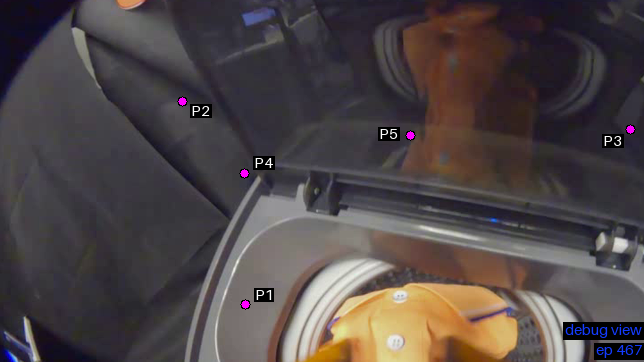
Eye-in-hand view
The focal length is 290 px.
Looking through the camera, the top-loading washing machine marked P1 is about 0.233 m away.
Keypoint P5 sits 0.170 m from the camera.
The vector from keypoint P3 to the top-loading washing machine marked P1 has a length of 0.312 m.
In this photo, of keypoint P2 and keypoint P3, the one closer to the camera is keypoint P3.
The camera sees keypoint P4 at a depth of 0.990 m.
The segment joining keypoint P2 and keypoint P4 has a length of 0.380 m.
